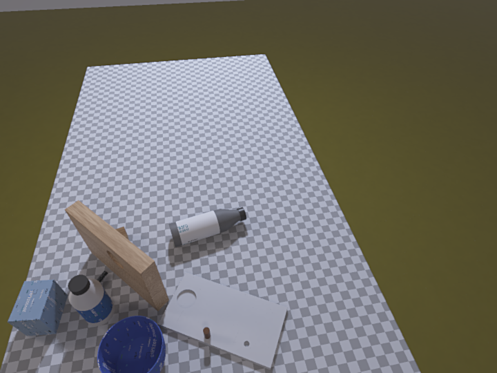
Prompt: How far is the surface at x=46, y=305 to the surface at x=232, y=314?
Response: 318 mm.

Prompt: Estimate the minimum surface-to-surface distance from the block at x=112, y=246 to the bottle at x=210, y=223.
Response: 83 mm.

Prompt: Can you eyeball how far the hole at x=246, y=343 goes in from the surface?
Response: 6 mm.

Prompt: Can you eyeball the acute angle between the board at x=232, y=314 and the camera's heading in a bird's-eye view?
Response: 72°.

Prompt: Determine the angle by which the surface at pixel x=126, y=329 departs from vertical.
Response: 6°.

